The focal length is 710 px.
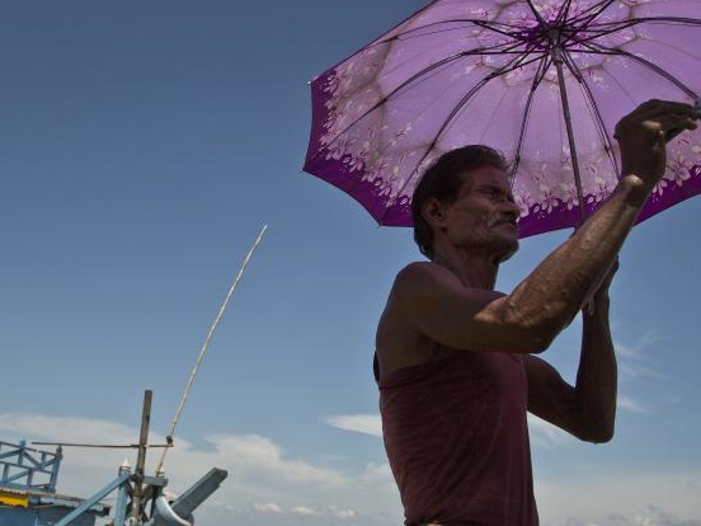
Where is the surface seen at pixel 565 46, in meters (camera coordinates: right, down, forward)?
(0.70, -0.71, 2.47)

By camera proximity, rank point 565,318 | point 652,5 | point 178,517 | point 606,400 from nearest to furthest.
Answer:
point 565,318 → point 606,400 → point 652,5 → point 178,517

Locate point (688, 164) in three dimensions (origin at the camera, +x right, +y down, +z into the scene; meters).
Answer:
(1.10, -0.32, 2.49)

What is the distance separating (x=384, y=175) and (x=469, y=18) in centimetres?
59

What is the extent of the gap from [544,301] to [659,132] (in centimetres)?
42

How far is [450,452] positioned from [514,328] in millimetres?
322

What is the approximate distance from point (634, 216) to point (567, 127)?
3.92 feet

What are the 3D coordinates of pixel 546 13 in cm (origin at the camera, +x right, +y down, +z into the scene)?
(63, -81, 243)

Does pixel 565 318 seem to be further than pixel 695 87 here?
No

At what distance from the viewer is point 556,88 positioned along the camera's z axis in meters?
2.53

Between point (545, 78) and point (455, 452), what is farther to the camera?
point (545, 78)

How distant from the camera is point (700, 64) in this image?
240 centimetres

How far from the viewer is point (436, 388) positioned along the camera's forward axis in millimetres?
1420

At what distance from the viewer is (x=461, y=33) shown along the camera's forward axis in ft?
8.00

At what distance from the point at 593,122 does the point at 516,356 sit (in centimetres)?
118

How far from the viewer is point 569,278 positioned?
3.89 feet

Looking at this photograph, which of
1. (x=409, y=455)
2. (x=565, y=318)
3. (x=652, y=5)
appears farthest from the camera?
(x=652, y=5)

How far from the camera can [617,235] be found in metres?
1.23

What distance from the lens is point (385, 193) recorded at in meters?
2.59

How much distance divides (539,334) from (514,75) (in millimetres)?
1541

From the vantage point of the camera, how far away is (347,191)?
273cm

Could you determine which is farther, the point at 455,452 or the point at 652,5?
the point at 652,5

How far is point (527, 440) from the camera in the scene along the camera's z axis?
1.51 metres
